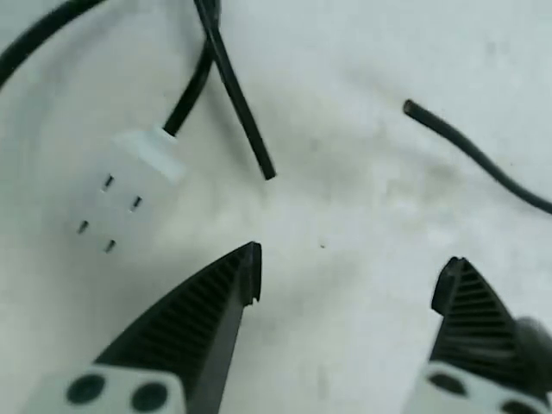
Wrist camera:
- Estimate the camera's range to the point at (379, 222). Give it in cm.
- Approximately 15.9 cm.
- What's the range from the camera to the white outlet socket at (116, 198)? Give it in cm.
- It's about 16.7 cm away.
- What's the camera's distance to the point at (128, 133)? Give it in cm.
- Somewhere near 15.8 cm.
- In three-dimensional space, how far apart are the white outlet socket at (116, 198) and the point at (270, 23)? Give it in cm.
- That's roughly 9.5 cm.
- Quick one: depth of the point at (373, 25)? Give it in cm.
- Looks like 13.9 cm.
